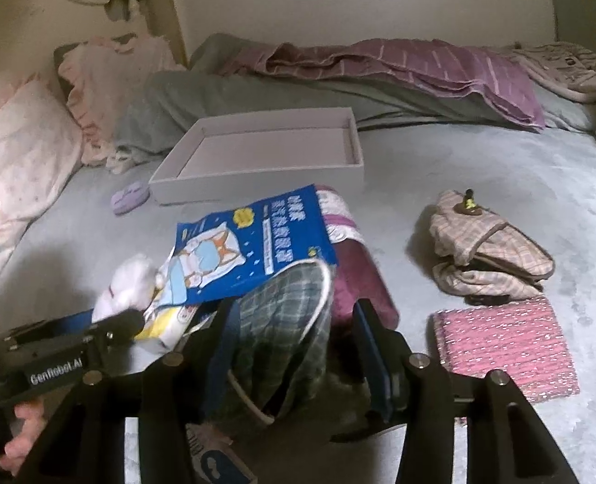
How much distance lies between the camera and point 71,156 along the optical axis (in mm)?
553

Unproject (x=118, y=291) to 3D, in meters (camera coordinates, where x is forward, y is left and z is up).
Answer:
(0.177, 0.132, -0.037)

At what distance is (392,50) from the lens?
1.332 ft

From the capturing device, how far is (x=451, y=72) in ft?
1.30

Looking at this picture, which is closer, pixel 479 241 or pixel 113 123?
pixel 479 241

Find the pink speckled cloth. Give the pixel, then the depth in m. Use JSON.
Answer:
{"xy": [505, 345], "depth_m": 0.128}

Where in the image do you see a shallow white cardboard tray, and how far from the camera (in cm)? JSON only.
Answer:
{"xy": [358, 148], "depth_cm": 31.8}

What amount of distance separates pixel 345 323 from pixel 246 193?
8.81 inches

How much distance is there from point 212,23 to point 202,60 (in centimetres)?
50.6

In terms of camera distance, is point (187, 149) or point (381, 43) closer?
point (187, 149)

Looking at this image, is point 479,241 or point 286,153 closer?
point 479,241

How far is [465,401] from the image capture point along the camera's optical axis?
62 millimetres

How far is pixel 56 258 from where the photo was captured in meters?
0.30

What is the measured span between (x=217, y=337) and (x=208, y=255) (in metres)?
0.11

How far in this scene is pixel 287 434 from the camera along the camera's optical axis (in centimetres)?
13.4

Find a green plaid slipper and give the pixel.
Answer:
[283,322]

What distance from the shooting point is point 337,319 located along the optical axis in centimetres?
14.7

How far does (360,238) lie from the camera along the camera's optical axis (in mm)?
187

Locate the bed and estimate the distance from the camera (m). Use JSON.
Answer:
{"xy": [505, 207], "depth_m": 0.250}

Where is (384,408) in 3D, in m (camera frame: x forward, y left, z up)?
(0.067, -0.024, -0.047)

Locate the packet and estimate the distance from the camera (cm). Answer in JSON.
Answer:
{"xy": [251, 240], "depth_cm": 19.5}

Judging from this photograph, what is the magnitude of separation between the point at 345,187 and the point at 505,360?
238 millimetres
